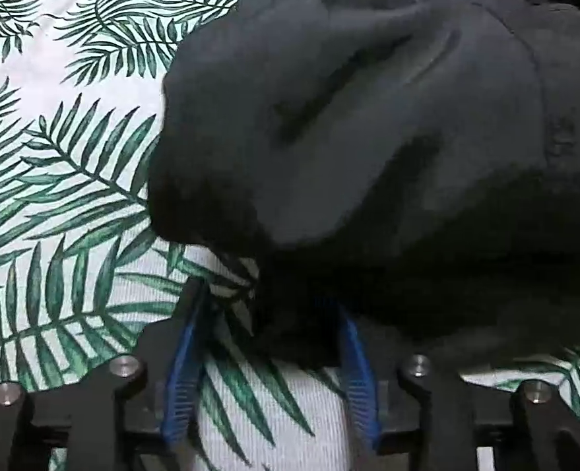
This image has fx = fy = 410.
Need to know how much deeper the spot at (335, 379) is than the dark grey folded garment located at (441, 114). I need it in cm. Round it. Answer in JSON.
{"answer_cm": 3}
